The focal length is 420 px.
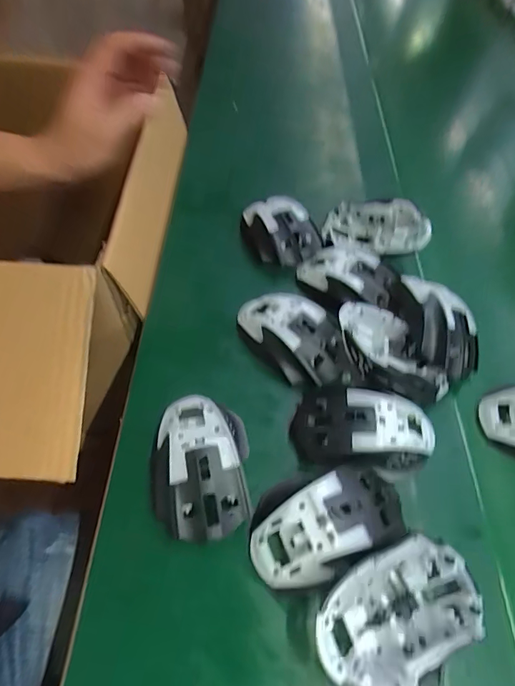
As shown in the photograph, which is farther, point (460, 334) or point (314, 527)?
point (460, 334)

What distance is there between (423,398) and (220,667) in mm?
253

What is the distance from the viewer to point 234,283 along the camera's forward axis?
48.7 centimetres

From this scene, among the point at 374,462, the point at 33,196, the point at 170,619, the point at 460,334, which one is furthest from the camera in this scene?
the point at 33,196

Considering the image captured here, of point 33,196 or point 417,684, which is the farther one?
point 33,196

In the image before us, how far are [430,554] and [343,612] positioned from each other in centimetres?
7.3

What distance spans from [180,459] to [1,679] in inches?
8.61

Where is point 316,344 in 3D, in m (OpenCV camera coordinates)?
(0.054, 0.002, 0.377)

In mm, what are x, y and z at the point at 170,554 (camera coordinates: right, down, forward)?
(-67, 163, 319)

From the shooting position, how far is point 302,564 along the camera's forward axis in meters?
0.294

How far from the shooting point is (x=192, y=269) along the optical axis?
49.4 cm

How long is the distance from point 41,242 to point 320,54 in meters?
0.490

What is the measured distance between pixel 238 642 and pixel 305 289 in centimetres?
31.4

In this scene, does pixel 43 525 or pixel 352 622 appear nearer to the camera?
pixel 352 622

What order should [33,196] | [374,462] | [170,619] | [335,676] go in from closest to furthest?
[335,676], [170,619], [374,462], [33,196]

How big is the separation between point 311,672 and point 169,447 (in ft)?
0.581

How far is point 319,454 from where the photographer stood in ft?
1.095

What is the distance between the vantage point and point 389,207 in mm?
451

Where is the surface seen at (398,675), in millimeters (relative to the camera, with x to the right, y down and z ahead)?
(84, 199, 249)

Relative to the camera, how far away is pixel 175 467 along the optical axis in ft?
1.025

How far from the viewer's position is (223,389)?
40.4cm

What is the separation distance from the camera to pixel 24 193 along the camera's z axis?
435 millimetres

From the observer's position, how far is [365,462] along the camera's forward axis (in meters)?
0.332
